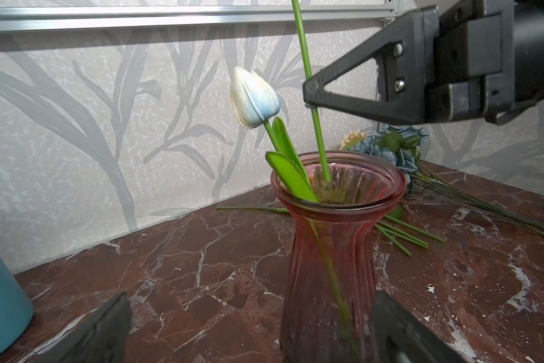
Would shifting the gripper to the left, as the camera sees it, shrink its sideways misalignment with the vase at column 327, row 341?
no

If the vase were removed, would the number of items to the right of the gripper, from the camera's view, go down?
yes

